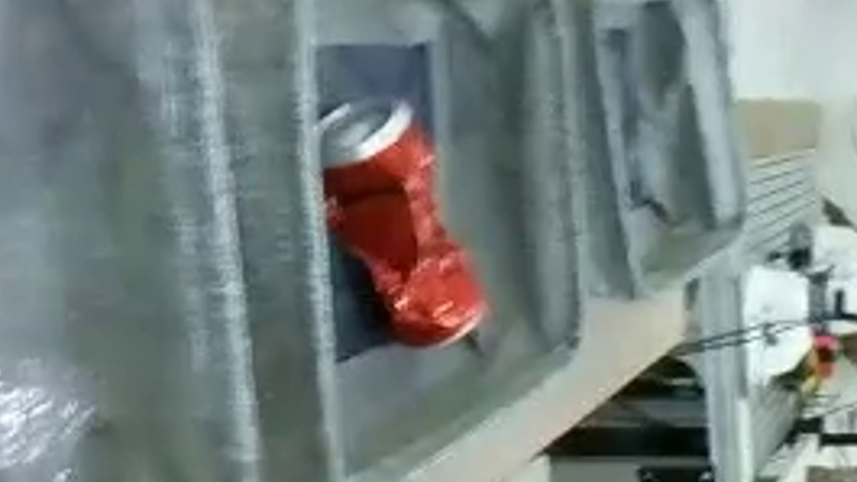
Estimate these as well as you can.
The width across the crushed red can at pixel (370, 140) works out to 5.0 centimetres.
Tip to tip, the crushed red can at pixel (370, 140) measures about 12.8 centimetres.
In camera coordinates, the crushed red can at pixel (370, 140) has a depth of 52.0 centimetres.
